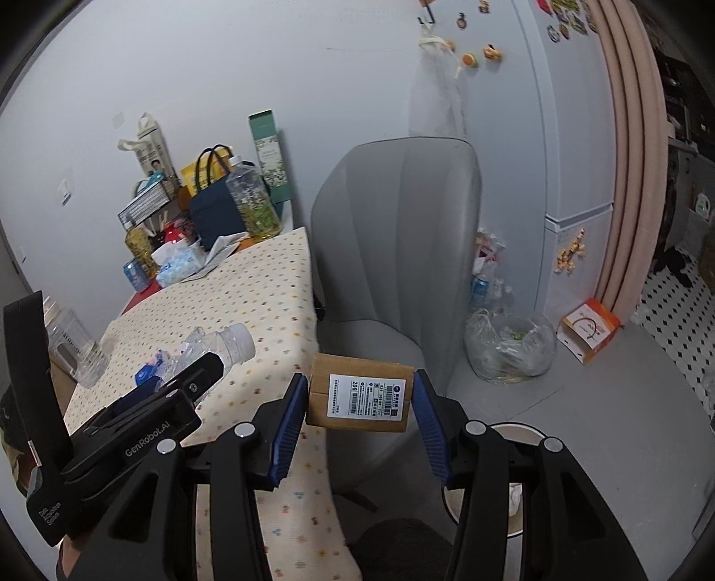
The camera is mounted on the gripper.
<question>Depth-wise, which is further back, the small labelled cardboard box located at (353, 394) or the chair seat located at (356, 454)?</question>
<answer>chair seat</answer>
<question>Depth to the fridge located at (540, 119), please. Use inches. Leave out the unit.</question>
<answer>20.1</answer>
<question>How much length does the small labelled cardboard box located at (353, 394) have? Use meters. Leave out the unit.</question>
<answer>0.043</answer>
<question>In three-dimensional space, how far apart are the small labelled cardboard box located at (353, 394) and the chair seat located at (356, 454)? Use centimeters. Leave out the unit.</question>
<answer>46.7</answer>
